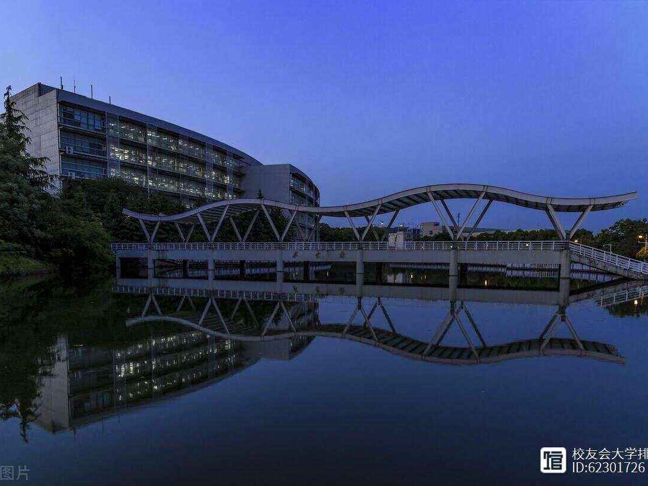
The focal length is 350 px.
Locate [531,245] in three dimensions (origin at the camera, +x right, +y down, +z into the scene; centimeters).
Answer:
(1628, 20, 2753)

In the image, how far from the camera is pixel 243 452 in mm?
4928

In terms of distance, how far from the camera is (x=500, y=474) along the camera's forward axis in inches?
176

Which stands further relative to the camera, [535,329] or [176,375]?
[535,329]

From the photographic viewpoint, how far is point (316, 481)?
4.28m

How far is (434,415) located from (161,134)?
74919mm

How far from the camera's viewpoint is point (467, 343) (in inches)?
426

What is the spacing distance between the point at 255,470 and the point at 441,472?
240 centimetres

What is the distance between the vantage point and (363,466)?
461 centimetres

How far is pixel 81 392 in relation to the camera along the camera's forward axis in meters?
6.96

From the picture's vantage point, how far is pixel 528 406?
6.47m

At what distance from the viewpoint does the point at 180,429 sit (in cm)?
561

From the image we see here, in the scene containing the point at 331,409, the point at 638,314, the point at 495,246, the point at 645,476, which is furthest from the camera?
the point at 495,246

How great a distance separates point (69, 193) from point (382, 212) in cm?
4347

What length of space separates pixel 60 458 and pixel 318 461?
3.57 metres

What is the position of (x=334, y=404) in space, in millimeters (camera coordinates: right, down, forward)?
(201, 3036, 6536)

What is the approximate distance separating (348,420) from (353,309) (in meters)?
10.9

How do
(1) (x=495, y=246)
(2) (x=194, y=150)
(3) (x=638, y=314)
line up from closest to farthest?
(3) (x=638, y=314), (1) (x=495, y=246), (2) (x=194, y=150)

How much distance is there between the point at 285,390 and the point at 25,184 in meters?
36.9

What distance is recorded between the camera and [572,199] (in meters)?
26.9

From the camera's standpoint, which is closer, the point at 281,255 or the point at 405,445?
the point at 405,445

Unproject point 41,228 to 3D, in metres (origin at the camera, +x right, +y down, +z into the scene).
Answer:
(-28.32, -1.48, 34.72)

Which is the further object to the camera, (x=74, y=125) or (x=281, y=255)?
(x=74, y=125)
